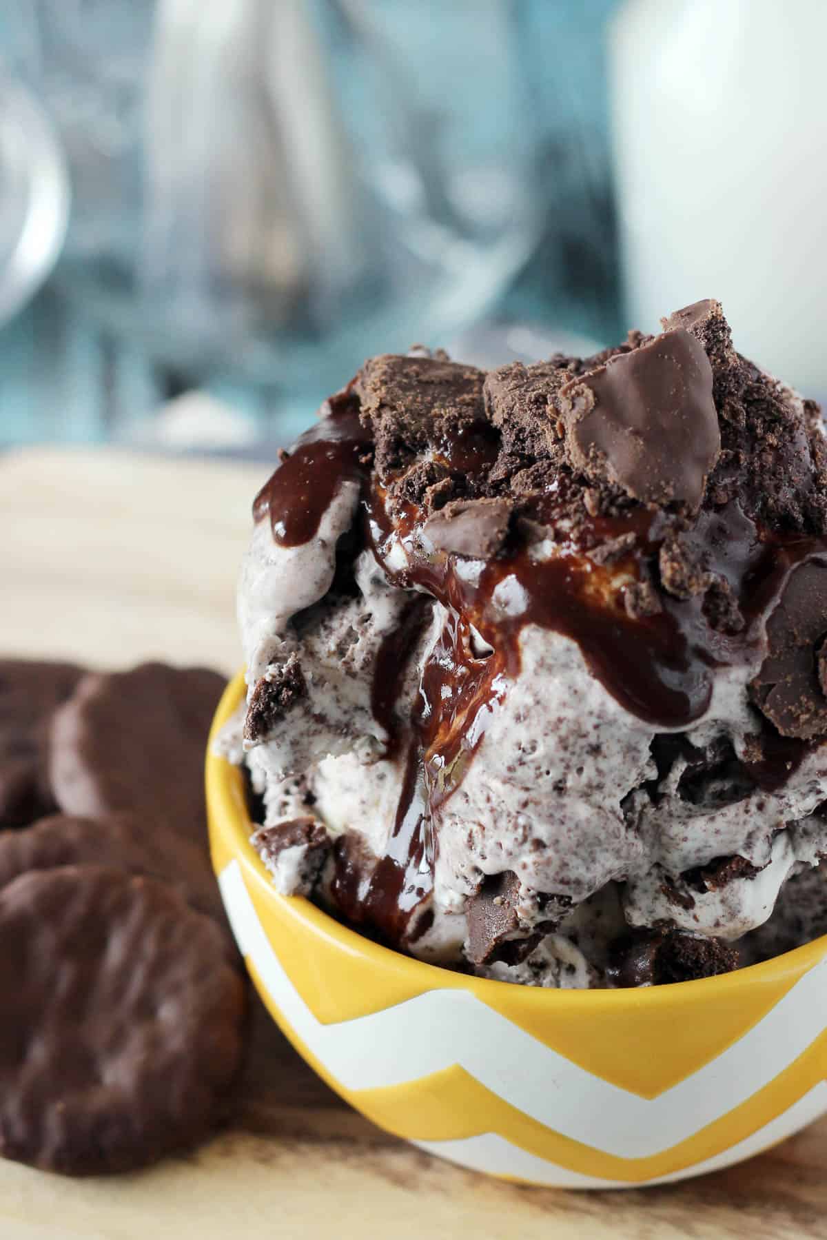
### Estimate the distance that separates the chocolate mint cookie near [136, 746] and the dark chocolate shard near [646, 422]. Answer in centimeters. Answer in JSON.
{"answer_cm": 14.1}

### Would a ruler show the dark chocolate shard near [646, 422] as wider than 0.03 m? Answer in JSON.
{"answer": false}

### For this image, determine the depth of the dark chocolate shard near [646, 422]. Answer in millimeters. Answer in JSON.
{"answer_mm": 220}

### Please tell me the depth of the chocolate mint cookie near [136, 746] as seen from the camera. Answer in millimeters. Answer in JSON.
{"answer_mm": 331}

